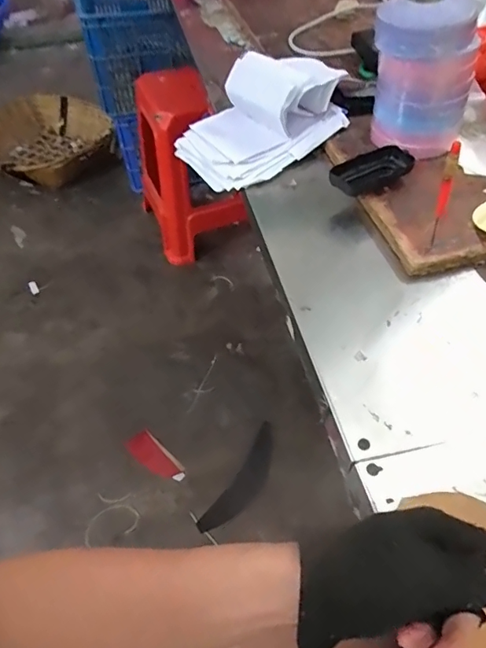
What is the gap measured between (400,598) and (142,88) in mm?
1540

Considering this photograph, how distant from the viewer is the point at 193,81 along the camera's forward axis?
129.2cm

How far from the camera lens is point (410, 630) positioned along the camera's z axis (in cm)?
25.7

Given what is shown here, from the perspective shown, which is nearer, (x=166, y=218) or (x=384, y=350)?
(x=384, y=350)

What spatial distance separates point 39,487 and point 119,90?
4.159ft

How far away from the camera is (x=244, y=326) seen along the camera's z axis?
1.347 meters

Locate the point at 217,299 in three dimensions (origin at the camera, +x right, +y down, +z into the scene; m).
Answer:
(-0.076, -0.074, 1.415)

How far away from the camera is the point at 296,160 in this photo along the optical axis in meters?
0.672

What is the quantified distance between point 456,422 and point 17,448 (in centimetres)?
115.7

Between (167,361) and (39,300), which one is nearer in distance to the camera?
(167,361)

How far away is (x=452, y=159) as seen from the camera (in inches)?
17.45

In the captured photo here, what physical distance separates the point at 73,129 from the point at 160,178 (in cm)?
86.8

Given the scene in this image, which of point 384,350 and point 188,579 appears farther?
point 384,350

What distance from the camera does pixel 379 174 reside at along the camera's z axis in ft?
1.962

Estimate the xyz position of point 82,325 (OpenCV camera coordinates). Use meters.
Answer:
(-0.501, 0.006, 1.496)

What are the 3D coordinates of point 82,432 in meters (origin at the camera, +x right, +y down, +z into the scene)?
(-0.417, 0.281, 1.246)

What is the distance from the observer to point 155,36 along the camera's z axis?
147.7cm

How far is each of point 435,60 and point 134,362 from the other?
1.052 m

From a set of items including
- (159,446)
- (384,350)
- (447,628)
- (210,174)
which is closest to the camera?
(447,628)

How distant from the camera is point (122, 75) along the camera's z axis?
1.575 metres

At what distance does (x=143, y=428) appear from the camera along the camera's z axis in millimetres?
1240

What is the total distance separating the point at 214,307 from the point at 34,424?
58.0 cm

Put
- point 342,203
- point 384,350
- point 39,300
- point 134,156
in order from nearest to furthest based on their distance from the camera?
1. point 384,350
2. point 342,203
3. point 39,300
4. point 134,156
